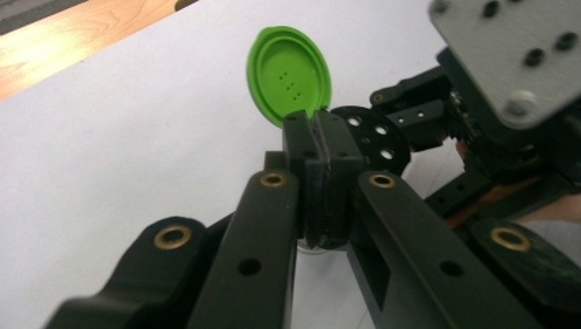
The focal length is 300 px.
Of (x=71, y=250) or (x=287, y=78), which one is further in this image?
(x=71, y=250)

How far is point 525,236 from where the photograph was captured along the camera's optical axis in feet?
0.20

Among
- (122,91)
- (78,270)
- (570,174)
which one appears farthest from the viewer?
(122,91)

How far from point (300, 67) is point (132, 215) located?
0.490ft

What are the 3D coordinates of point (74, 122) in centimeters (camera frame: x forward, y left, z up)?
(22.2, 16.2, 3.2)

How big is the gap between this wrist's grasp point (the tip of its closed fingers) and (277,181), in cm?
3.2

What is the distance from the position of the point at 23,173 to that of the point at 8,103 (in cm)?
6.6

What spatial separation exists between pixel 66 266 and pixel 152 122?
11.2cm

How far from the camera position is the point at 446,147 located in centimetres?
26.1

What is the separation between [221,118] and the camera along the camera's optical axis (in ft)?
0.80

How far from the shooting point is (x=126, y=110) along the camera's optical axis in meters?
0.23

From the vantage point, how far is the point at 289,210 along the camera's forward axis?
6.7cm

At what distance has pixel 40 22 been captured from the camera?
0.972 feet

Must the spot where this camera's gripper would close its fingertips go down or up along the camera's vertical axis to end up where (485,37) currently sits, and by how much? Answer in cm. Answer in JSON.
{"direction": "up", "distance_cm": 3.2}

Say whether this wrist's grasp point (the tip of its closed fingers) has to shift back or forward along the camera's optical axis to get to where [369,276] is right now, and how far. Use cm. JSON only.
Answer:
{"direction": "back", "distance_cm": 3.0}

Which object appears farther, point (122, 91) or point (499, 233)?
point (122, 91)

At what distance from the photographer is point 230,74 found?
0.27m

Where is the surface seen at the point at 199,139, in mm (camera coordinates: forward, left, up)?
(230, 71, 20)

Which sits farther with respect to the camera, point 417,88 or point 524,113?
point 417,88

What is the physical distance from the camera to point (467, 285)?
48mm

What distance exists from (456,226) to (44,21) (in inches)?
15.80

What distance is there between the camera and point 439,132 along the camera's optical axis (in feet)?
0.52

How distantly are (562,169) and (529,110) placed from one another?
5.1cm

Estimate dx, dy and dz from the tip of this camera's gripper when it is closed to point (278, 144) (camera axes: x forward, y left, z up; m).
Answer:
(0.130, 0.014, 0.011)

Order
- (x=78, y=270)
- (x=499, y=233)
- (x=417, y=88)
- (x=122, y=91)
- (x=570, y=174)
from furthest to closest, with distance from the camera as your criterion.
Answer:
(x=122, y=91) > (x=78, y=270) > (x=417, y=88) > (x=570, y=174) > (x=499, y=233)

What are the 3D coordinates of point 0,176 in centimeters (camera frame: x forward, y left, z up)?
(19.5, 19.1, -0.7)

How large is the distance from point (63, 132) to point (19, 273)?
3.90 inches
